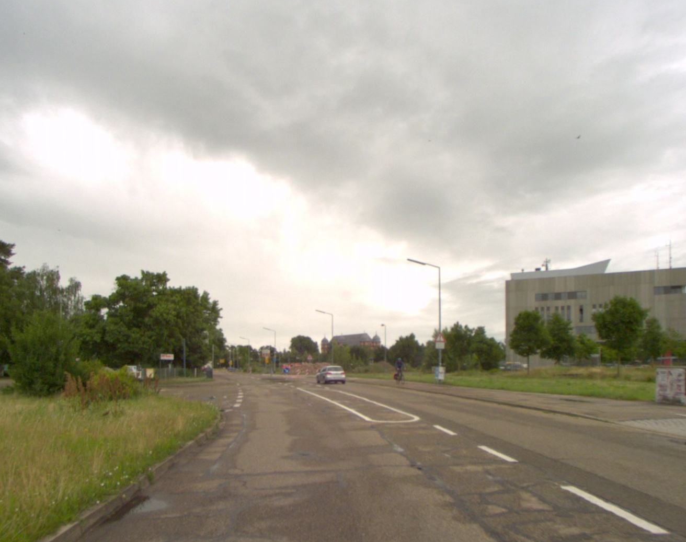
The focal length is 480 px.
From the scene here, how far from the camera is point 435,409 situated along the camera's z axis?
57.5ft

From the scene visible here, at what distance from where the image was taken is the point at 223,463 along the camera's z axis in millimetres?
7600

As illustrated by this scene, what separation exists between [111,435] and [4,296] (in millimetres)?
65143

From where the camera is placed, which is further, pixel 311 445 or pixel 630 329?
pixel 630 329

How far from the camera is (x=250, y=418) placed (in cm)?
1449

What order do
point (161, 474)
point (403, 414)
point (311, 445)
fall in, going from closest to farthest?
point (161, 474) < point (311, 445) < point (403, 414)

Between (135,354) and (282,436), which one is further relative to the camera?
(135,354)

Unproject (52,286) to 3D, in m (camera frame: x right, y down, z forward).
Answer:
(-44.33, 2.30, 70.78)

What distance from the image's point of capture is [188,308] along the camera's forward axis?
48796 mm

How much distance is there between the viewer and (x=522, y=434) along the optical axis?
1085 centimetres

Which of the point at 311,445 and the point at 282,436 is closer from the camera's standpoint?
the point at 311,445

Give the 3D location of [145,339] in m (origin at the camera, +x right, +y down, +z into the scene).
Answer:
(-16.14, 5.48, 37.36)

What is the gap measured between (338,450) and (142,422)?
4.87 m

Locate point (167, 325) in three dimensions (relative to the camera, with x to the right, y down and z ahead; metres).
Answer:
(-14.60, 4.47, 38.47)

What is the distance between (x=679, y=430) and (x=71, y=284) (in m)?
82.5

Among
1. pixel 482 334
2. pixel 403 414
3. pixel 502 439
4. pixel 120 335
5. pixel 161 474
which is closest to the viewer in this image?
pixel 161 474

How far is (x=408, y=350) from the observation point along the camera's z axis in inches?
2873

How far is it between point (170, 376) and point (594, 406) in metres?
36.6

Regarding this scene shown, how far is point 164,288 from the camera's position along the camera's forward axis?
41.8 meters

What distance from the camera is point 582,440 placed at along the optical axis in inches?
383

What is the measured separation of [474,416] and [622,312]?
93.8ft

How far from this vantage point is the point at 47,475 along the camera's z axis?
5.64m

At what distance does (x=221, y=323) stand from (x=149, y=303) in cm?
3690
